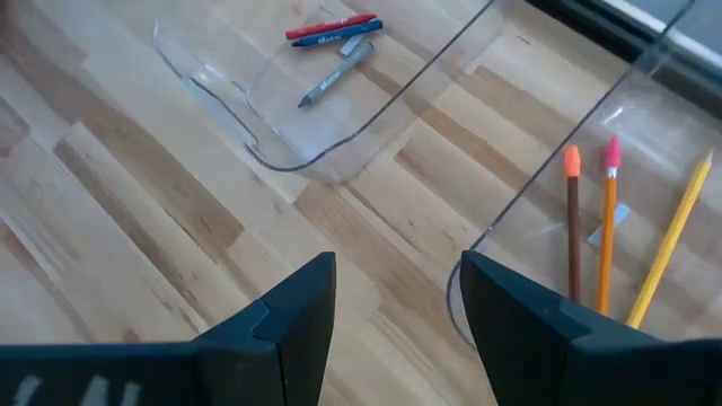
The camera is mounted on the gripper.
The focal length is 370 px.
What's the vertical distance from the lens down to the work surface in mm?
The camera is 317 millimeters above the work surface.
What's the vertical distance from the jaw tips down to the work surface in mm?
The fingertips are 206 millimeters off the work surface.
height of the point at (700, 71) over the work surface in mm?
The point at (700, 71) is 19 millimeters above the work surface.
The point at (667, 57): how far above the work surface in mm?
Relative to the work surface, the height of the point at (667, 57) is 15 millimeters.
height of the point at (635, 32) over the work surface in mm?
The point at (635, 32) is 20 millimeters above the work surface.
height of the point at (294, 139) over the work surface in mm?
Measured up from the work surface, the point at (294, 139) is at 0 millimeters.
